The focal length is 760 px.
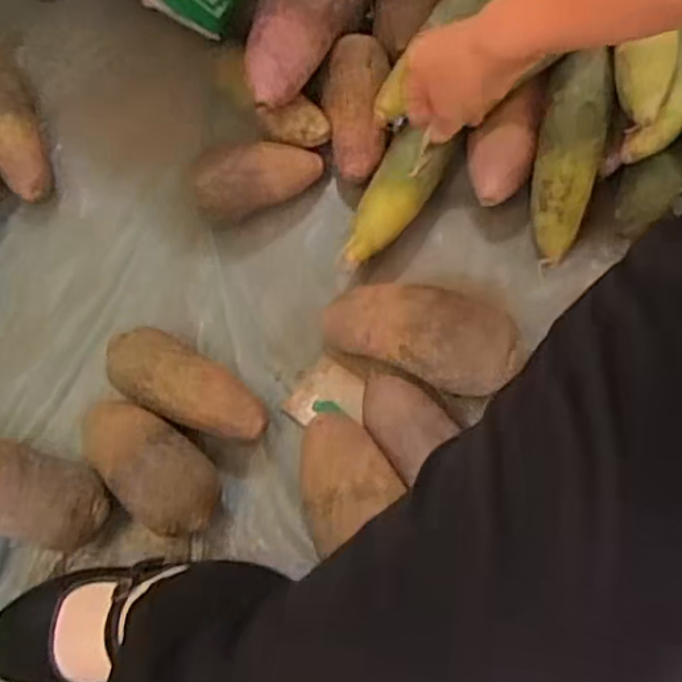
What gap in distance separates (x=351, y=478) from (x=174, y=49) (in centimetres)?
49.4

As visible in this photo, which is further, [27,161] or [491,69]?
[27,161]

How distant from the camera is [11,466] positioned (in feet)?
1.955

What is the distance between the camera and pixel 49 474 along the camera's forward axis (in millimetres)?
604

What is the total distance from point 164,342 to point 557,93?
1.324ft

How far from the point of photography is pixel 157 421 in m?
0.623

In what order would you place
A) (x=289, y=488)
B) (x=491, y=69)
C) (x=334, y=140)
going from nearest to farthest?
(x=491, y=69), (x=289, y=488), (x=334, y=140)

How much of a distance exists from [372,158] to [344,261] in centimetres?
10.4

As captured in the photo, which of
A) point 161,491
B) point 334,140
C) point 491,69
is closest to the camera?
point 491,69

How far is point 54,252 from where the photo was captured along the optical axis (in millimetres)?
747

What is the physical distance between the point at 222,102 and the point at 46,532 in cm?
43.3

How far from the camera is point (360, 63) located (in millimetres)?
711

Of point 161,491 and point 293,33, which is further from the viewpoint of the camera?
point 293,33

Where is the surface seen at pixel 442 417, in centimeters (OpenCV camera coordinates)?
(8.4, 6.3, 62.6)

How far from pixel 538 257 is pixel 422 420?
20.1cm

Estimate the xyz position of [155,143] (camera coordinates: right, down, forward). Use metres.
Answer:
(-0.193, -0.205, 0.789)

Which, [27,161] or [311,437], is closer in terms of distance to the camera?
[311,437]

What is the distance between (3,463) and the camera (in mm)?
595

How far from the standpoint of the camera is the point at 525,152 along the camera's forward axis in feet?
2.294

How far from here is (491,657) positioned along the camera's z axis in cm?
27.4

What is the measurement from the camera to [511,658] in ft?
0.905

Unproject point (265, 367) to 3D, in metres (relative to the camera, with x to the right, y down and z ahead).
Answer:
(-0.069, 0.024, 0.693)

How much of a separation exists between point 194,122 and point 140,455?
37.8 cm
